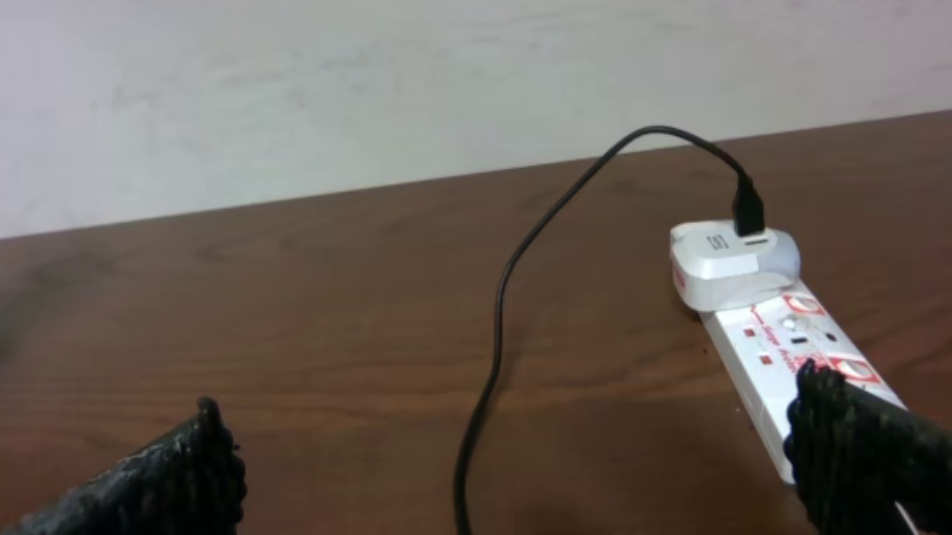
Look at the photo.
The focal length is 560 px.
Check whether the width of the white plug at (735, 270) is under 8.9 cm. Reply YES or NO.
Answer:
YES
How long do you think the white plug at (735, 270) is?
Answer:
about 6.9 cm
Guess how far the white plug at (735, 270) is from the lens.
Answer:
about 32.0 cm
